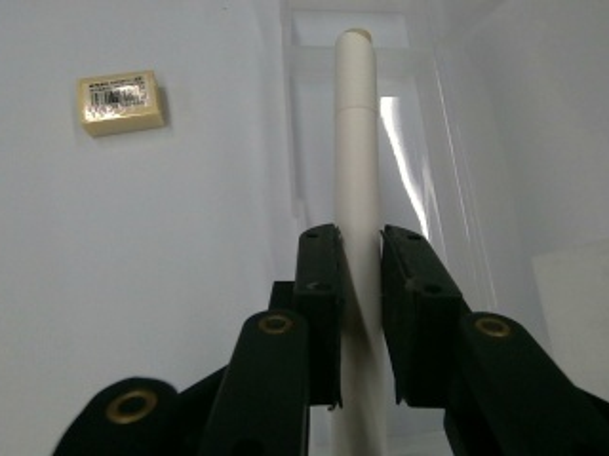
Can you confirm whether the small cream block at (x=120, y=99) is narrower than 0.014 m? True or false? false
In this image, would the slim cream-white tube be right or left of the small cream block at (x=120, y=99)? right
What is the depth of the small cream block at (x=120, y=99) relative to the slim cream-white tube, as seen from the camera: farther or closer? farther
